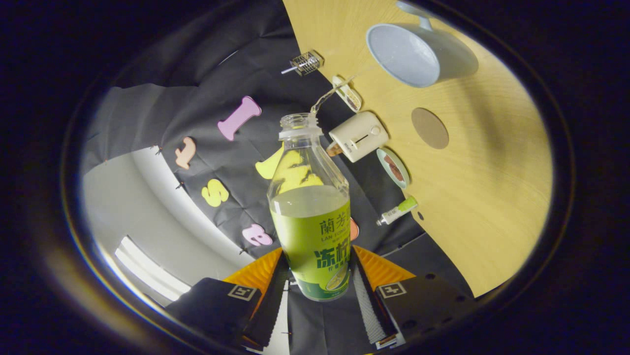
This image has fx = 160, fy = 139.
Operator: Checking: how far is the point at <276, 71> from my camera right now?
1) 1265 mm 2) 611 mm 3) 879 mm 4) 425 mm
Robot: 2
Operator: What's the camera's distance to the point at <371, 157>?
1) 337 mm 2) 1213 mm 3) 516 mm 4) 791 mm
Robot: 4
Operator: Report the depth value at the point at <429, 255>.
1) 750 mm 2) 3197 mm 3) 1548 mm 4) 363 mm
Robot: 1
